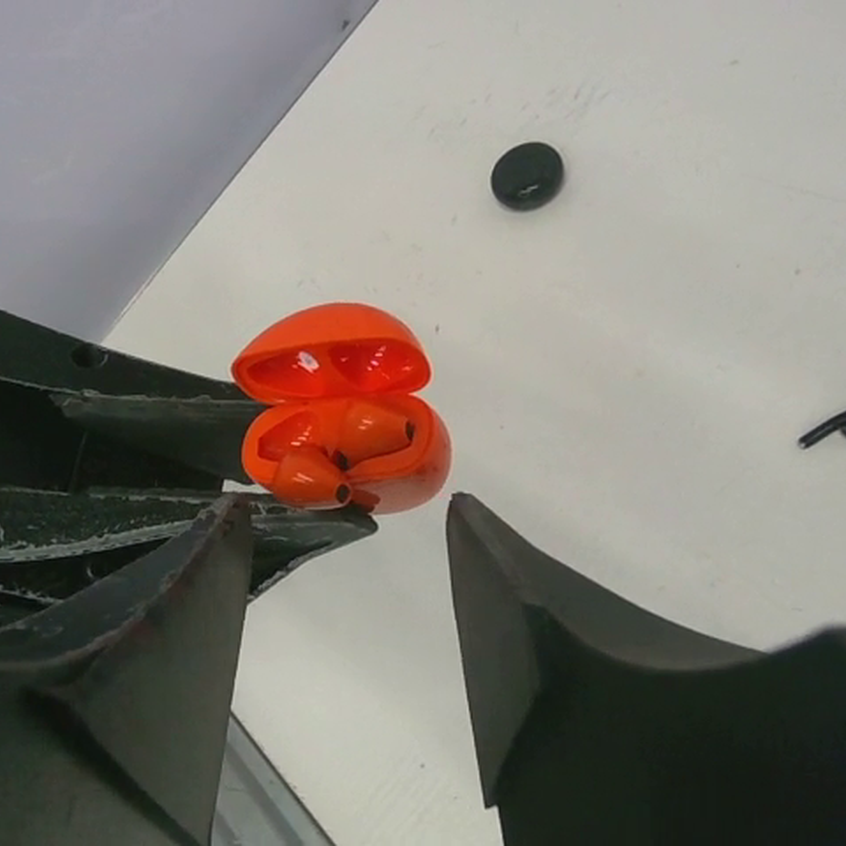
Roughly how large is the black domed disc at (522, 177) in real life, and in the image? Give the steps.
Actual span ~ 4.7 cm
Edges: (492, 177), (563, 177)
Span in pixels = 563 - 492 = 71 px
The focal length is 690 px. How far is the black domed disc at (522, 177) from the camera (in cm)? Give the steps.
Distance = focal length * actual span / span in pixels = 690 * 4.7 / 71 = 45.7 cm
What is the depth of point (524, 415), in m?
0.41
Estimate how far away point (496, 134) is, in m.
0.51
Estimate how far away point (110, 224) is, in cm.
67.2
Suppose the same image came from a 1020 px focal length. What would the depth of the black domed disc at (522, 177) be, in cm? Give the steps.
Distance = focal length * actual span / span in pixels = 1020 * 4.7 / 71 = 67.5 cm
